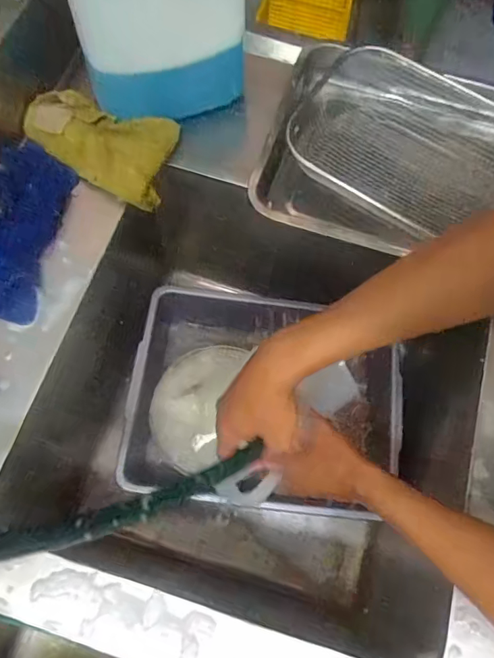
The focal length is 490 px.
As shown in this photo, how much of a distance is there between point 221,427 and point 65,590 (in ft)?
0.68

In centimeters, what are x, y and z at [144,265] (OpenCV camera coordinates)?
(-17.7, -11.0, 84.7)

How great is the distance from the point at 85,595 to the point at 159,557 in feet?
0.84

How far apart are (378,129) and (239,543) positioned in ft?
2.06

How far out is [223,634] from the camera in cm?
44.3

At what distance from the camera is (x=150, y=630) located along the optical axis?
17.35 inches

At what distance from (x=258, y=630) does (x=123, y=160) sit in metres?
0.52

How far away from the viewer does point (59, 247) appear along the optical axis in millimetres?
572

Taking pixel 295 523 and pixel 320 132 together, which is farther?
pixel 295 523

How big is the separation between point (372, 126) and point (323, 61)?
0.10 metres

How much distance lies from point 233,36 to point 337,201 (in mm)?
224

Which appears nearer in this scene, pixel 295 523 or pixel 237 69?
pixel 237 69

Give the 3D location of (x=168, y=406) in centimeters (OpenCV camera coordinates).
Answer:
(-11.3, 11.1, 70.2)

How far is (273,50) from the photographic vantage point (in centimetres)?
69.1

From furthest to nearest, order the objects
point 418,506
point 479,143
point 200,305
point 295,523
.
point 200,305, point 295,523, point 479,143, point 418,506

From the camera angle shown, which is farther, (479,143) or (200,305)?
(200,305)

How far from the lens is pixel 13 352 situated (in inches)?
20.71

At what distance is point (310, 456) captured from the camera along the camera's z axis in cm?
50.7

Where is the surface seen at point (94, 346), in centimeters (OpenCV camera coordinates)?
(-25.7, 3.0, 82.4)

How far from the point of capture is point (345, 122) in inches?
25.31

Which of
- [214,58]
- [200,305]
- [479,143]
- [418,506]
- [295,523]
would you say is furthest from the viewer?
[200,305]

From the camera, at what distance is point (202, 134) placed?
0.64 metres

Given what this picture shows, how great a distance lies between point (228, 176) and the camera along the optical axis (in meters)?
0.63
